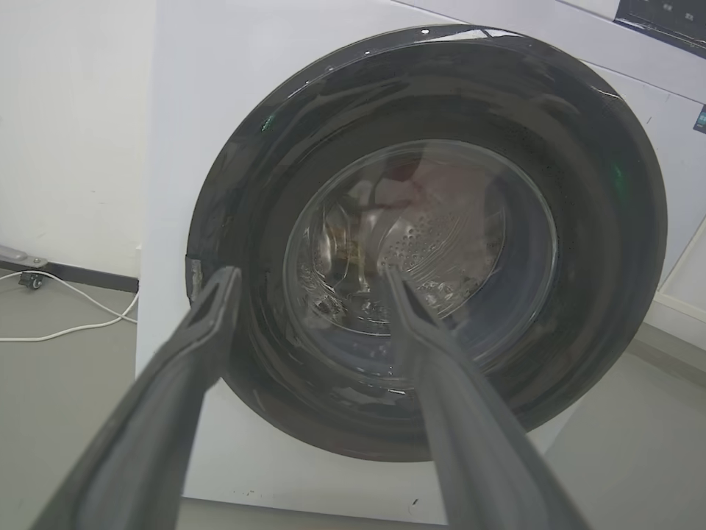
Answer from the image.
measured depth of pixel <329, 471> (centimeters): 57
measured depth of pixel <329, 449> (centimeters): 50
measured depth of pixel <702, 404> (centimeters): 119
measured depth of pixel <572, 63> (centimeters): 33
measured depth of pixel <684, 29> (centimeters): 38
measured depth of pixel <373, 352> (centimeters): 53
